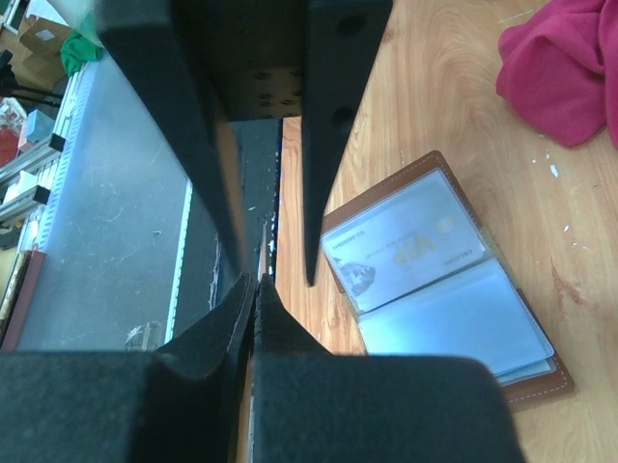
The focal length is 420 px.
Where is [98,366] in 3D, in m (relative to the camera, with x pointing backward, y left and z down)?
(-0.032, 0.017, 0.011)

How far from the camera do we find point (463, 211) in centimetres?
26.4

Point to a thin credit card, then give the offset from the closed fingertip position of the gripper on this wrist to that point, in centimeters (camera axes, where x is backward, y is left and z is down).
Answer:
[265, 249], offset (-22.6, 2.1, -0.3)

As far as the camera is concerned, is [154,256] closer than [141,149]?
Yes

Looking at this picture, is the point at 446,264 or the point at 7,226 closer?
the point at 446,264

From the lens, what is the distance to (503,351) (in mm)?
234

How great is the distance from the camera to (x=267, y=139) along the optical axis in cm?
42.3

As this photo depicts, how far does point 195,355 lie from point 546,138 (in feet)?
0.91

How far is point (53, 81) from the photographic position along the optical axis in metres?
3.25

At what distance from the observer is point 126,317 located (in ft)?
1.47

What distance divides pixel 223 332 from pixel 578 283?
22.4cm

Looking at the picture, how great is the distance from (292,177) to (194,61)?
0.27 metres

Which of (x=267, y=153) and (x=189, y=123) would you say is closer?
(x=189, y=123)

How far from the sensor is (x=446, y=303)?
0.856ft

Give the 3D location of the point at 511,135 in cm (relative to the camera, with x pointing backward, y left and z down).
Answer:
(-28.9, -13.4, -6.4)

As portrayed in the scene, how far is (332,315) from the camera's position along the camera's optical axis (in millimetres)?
314

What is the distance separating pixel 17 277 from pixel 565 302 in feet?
2.16

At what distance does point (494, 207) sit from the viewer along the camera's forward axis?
0.913ft
